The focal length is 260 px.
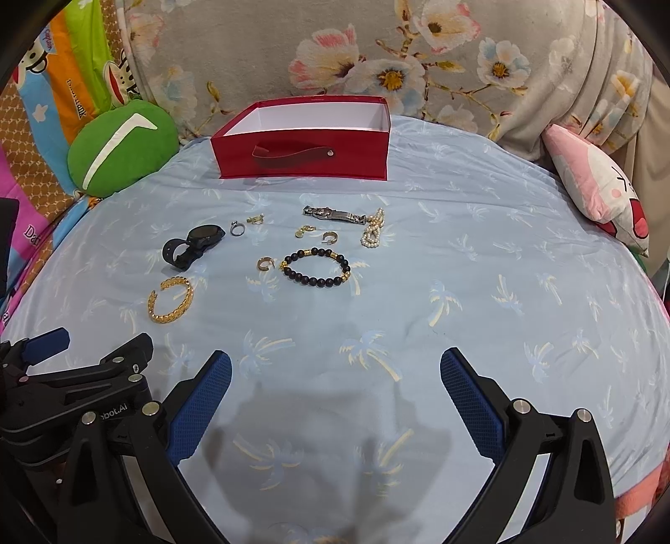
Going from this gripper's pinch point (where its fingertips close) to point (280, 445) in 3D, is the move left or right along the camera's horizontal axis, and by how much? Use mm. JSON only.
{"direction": "left", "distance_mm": 41}

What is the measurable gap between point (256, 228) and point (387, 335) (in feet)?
0.713

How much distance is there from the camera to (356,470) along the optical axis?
0.143 m

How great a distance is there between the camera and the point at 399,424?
0.165 meters

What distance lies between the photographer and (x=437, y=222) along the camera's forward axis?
33.9 cm

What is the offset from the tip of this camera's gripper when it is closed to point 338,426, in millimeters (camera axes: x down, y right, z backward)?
(68, 1, -37)

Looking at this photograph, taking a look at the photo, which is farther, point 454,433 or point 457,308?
point 457,308

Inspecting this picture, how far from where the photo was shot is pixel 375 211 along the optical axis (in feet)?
1.156

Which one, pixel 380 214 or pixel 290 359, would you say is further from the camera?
pixel 380 214

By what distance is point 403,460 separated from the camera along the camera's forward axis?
5.75 inches

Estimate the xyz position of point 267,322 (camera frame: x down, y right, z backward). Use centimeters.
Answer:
(3.8, -6.3, -22.9)

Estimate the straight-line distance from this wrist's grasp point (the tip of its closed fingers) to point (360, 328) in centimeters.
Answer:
9.7

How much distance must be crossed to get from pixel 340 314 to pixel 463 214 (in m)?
0.266

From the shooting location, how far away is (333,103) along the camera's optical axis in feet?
1.703

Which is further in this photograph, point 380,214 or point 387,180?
point 387,180

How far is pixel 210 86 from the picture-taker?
49.6 centimetres

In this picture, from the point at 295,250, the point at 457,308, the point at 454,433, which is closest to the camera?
the point at 454,433

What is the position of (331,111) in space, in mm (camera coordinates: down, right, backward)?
(-415, -13, -537)

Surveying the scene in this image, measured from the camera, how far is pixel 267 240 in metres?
0.309

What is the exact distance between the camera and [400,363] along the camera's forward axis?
0.658 feet

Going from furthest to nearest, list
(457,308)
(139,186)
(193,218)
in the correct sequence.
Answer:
(139,186)
(193,218)
(457,308)

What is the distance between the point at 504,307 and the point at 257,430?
0.863 feet

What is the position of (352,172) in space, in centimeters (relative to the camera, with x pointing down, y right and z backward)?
(-19.0, 2.8, -42.6)

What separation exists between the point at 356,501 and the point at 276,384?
0.109 metres

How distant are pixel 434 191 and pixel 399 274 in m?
0.227

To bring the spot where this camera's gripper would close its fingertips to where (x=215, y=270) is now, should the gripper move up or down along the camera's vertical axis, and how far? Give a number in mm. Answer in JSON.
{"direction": "up", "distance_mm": 48}

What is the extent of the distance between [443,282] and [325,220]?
171 millimetres
